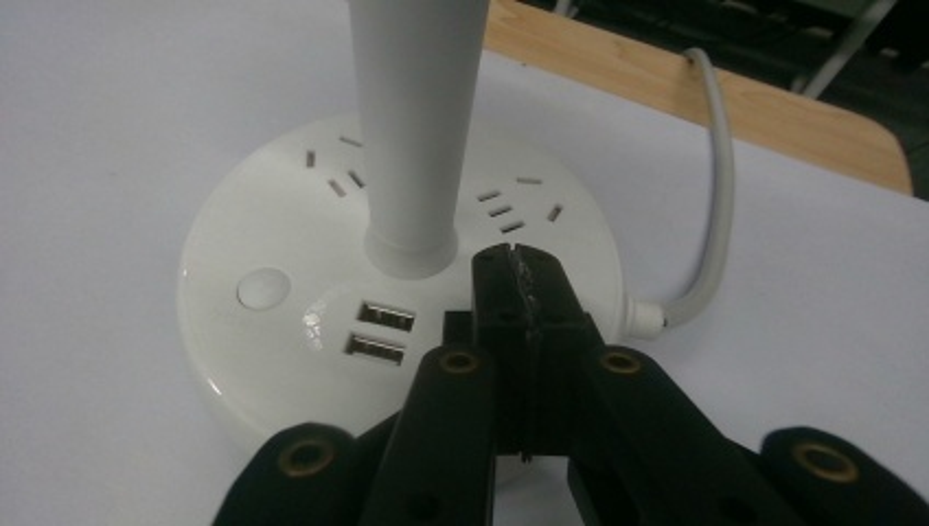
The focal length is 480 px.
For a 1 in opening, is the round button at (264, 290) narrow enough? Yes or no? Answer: yes
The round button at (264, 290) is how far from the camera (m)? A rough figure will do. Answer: That's 0.11 m.
